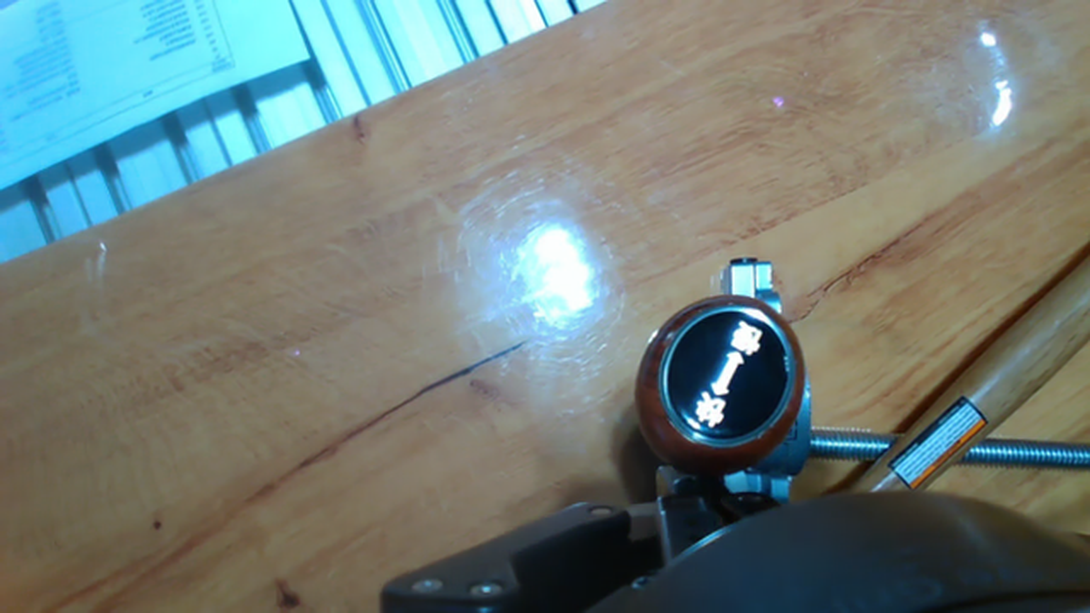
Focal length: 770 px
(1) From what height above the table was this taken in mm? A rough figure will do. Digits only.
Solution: 452
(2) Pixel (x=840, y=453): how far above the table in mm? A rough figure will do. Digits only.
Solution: 17
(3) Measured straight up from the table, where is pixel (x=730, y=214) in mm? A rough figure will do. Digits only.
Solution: 0
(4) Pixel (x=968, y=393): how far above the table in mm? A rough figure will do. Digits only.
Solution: 43
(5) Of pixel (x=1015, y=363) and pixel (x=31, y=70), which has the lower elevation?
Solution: pixel (x=31, y=70)
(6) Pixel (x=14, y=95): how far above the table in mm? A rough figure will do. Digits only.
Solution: 17
